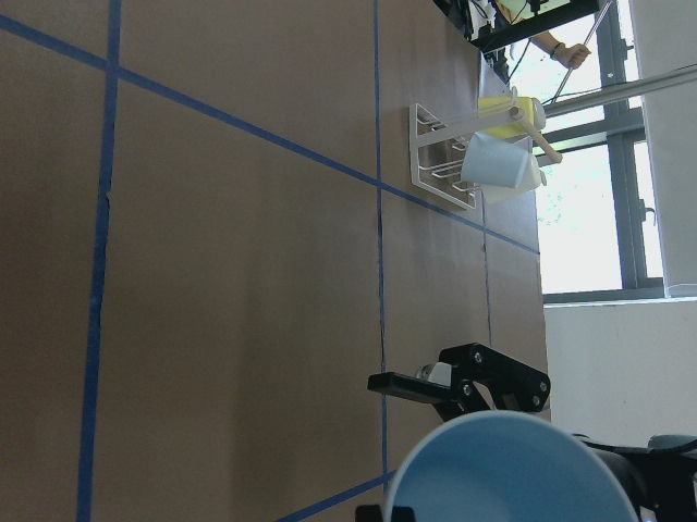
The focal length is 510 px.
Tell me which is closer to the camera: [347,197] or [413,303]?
[347,197]

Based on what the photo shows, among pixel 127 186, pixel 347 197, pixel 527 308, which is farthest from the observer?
pixel 527 308

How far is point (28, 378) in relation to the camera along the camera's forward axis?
0.330 metres

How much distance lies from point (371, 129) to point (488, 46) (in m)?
0.668

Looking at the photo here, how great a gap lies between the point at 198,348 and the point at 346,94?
39.9 centimetres

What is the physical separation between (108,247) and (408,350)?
0.468 meters

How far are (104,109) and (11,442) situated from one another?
0.804ft

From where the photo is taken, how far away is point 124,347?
38.7 cm

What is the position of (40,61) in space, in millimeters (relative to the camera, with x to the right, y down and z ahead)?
(-218, -143, 355)

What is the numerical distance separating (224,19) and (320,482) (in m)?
0.496

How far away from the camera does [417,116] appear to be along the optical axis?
2.681ft

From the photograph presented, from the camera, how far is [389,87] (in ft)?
2.524

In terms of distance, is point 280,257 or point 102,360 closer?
point 102,360

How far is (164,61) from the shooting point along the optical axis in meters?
0.441

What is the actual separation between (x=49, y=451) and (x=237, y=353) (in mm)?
175

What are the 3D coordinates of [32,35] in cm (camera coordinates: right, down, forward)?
(-22.2, -16.0, 35.2)

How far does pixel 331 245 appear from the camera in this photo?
2.007ft

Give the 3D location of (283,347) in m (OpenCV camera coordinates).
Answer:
(-0.068, 0.087, 0.528)

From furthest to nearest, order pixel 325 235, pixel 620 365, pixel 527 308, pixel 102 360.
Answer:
1. pixel 620 365
2. pixel 527 308
3. pixel 325 235
4. pixel 102 360

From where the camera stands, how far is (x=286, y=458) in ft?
1.695

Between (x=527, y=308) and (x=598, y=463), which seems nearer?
(x=598, y=463)

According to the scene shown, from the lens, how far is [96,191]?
38.0 centimetres

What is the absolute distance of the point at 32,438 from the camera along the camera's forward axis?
0.328m
